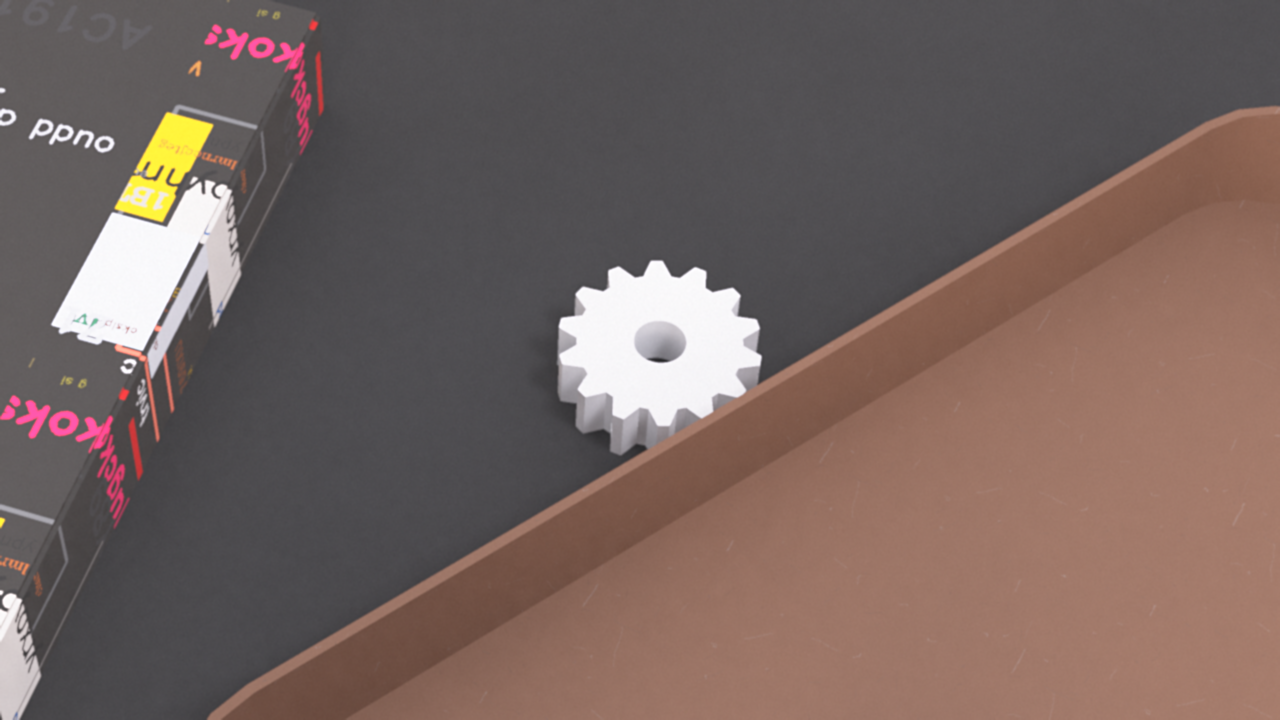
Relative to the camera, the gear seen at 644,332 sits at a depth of 56 cm.
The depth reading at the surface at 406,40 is 61 cm.
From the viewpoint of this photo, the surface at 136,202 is 55 cm away.
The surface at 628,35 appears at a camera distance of 62 cm.
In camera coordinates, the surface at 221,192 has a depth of 55 cm.
